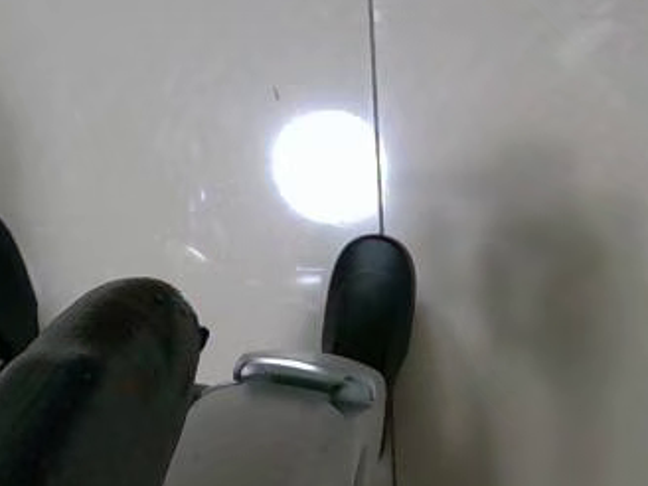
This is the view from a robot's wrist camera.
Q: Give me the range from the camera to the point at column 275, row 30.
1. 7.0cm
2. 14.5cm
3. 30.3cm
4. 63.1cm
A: 4.
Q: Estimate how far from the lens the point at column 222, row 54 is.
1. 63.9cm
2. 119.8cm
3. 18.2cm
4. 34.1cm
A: 1.
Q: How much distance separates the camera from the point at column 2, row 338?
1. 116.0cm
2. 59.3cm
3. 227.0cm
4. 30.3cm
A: 2.
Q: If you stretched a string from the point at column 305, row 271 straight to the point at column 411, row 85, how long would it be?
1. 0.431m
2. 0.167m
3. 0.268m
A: 2.
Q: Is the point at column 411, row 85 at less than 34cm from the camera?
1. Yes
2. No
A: 2.
